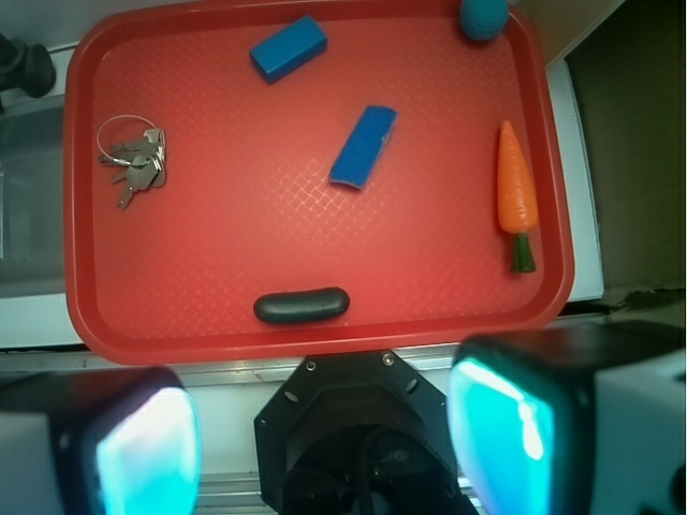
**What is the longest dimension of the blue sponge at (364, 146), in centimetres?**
7 cm.

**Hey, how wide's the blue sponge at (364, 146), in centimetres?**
3 cm.

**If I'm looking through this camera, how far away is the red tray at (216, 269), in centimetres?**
29 cm.

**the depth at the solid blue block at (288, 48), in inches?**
11 in.

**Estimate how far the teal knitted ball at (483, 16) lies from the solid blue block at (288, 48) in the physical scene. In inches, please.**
6 in.

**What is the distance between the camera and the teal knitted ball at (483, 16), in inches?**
11 in.

